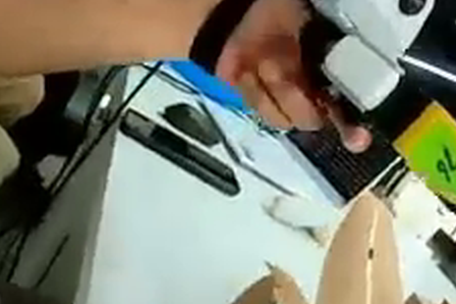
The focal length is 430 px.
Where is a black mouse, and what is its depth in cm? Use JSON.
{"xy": [182, 117], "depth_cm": 65.6}
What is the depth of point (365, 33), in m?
0.214
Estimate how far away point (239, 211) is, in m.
0.504
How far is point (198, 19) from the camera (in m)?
0.267
